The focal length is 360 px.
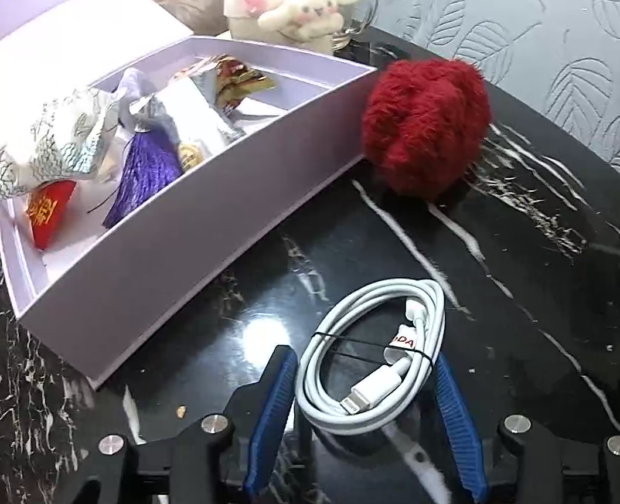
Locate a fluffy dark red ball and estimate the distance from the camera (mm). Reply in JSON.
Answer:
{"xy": [425, 134], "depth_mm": 153}

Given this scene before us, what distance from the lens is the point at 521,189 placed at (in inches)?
7.87

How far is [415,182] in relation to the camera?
17.3 centimetres

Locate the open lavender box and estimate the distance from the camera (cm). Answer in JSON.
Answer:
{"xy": [187, 245], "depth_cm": 15.5}

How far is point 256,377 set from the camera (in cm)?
14.1

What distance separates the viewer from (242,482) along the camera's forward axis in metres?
0.063

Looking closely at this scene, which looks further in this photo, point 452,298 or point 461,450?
point 452,298

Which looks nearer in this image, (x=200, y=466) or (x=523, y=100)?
(x=200, y=466)

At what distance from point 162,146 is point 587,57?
0.429 metres

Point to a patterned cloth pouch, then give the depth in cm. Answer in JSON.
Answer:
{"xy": [65, 134], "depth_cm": 16.1}

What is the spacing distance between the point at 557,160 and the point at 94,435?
0.337 m

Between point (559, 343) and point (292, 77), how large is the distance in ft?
0.793

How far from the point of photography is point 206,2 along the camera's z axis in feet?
1.341

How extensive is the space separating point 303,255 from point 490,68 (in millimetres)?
385

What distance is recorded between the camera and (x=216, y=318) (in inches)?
6.35

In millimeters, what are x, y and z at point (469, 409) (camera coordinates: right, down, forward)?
(40, 41, 80)

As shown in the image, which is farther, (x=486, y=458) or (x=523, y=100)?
(x=523, y=100)

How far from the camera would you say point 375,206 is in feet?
0.649

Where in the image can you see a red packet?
(50, 210)

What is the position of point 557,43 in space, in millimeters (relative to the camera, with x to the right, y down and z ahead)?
(277, -251, 294)

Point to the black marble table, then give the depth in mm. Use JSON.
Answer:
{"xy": [509, 239], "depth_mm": 174}

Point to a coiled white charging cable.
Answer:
[372, 362]

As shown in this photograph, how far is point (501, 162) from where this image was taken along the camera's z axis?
21.9 cm
